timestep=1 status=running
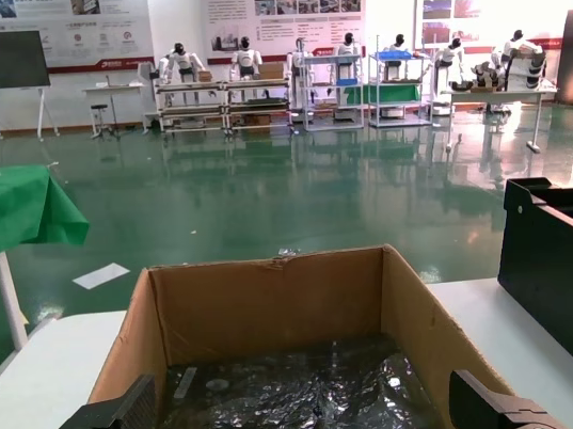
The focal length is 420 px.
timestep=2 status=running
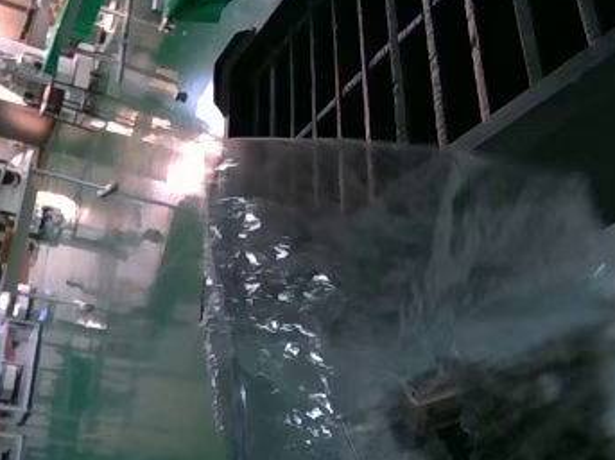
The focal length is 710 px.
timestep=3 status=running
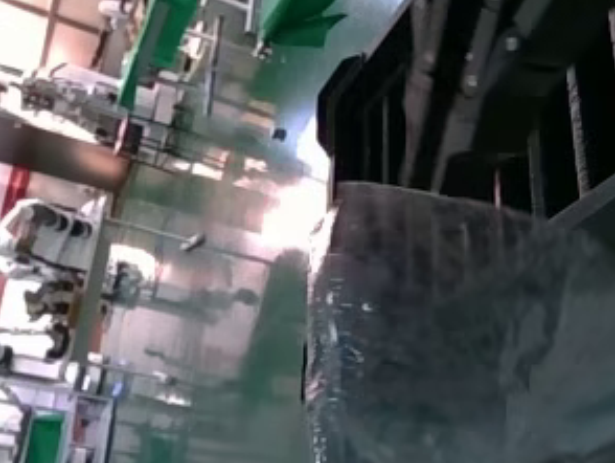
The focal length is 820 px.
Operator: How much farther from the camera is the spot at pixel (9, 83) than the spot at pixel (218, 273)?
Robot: About 238cm.
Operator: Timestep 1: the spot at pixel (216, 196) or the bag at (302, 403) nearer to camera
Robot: The bag at (302, 403).
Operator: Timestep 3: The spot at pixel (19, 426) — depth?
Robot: About 659cm.
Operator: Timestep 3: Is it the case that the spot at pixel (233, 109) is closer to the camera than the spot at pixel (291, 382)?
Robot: No.
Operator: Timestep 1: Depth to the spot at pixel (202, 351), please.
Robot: About 43cm.
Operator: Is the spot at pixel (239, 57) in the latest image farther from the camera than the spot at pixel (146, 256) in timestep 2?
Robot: Yes.
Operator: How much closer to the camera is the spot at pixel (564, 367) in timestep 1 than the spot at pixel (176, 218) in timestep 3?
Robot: 605cm.
